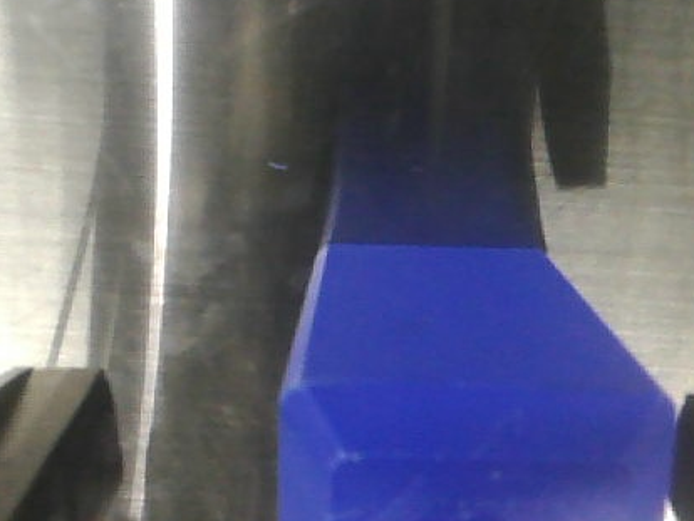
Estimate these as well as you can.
> Along the viewing direction, how far away is the knobbed blue block at <463, 381>? A rough figure will do. Say it as you would aloud.
ninety-four millimetres
> how much behind the spot at <661, 91> is the spot at <178, 490>
A rough figure will do. Say it as you would aloud.
twenty-nine millimetres
> Figure out whether the spot at <621, 315> or the spot at <327, 381> is nearer the camera.
the spot at <327, 381>
> Estimate how far the spot at <661, 91> lies from the knobbed blue block at <463, 381> in the physical scene. A rough figure will do. Say it as you would aloud.
eighty-six millimetres
> Give me the depth of the spot at <166, 392>. A rough figure will do. Say it as you would aloud.
one hundred seventy-three millimetres
> Tell me the distance between the camera and the spot at <104, 245>. A rough figure will do. Say it as you would aloud.
one hundred sixty-five millimetres
> What is the distance between the camera and the spot at <600, 161>? A rough figure will do. Say it as you would aloud.
one hundred fifty-six millimetres
